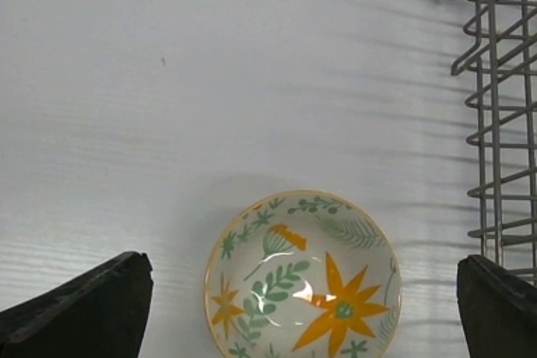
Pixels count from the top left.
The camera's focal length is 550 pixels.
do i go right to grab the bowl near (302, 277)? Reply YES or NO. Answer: NO
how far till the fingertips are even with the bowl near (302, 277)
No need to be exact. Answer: The bowl near (302, 277) is 11 centimetres ahead.
